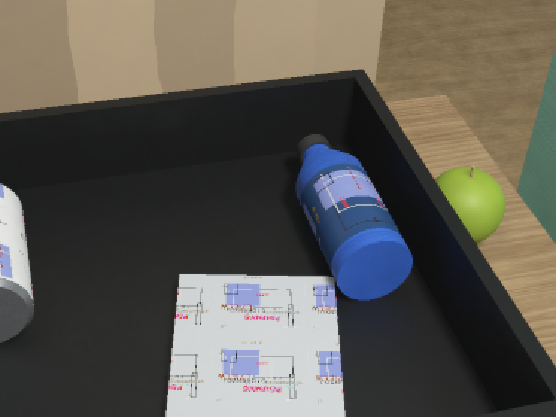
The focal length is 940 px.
**Question:** So how far away from us is the bottle at pixel (351, 221) in this picture? Report lengths in centimetres.
**Answer:** about 71.0 centimeters

**Question:** Give me the direct distance from the bottle at pixel (351, 221) to the book at pixel (252, 371). Report lengths in centimetres.
**Answer:** about 14.1 centimeters

**Question:** Guess how far the spot at (158, 27) is from the lens. Report lengths in centimetres.
**Answer:** about 106.7 centimeters

**Question:** depth check: the spot at (283, 20) vs the book at pixel (252, 371), which is farther
**Answer:** the spot at (283, 20)

**Question:** What's the range from the camera to the spot at (441, 273)? Report lengths in centimetres.
**Answer:** about 71.0 centimeters

**Question:** Guess how far the spot at (231, 136) is from the lens. Report lengths in centimetres.
**Answer:** about 84.6 centimeters

**Question:** From where this photo was taken, how far away is the spot at (301, 91)? Report lengths in centimetres.
**Answer:** about 83.6 centimeters

